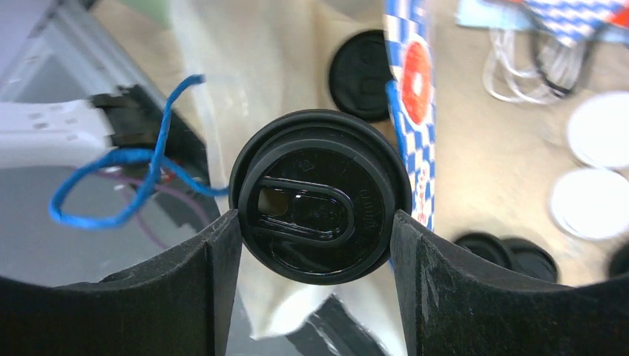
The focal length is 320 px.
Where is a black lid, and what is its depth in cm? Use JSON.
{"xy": [317, 161], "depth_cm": 13.9}
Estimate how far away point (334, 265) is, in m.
0.152
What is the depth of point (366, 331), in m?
0.486
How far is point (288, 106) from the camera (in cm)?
46.4
